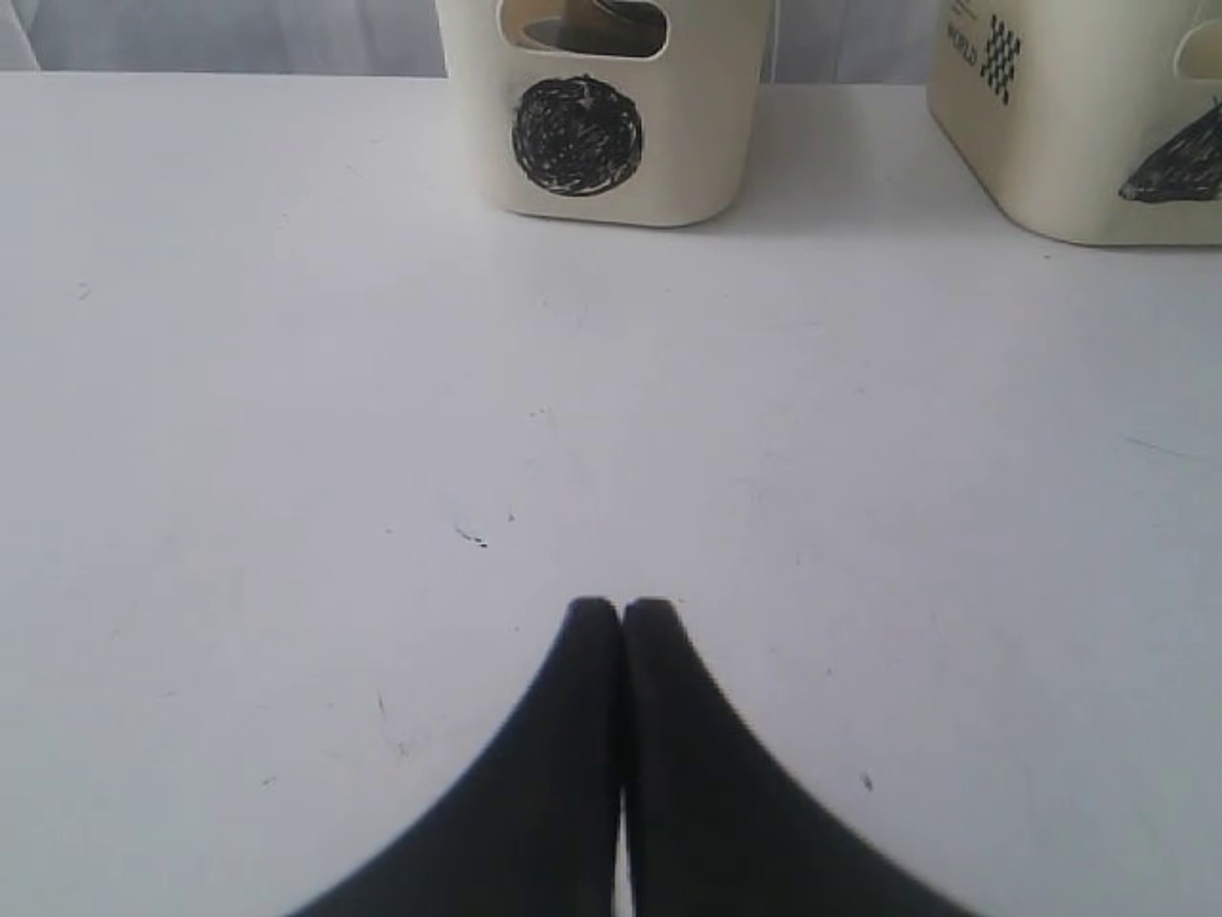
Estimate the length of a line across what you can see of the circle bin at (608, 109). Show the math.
Physical size ≈ 14.8 cm
Edges: (461, 113), (753, 113)
Size in pixels = 753 - 461 = 292 px
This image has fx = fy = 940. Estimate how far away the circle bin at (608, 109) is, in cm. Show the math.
Distance = focal length * physical size / size in pixels = 940 * 14.8 / 292 = 47.6 cm
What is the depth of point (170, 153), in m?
0.572
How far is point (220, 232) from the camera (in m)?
0.499
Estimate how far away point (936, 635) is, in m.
0.300
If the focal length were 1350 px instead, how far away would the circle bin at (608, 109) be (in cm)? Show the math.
Distance = focal length * physical size / size in pixels = 1350 * 14.8 / 292 = 68.4 cm
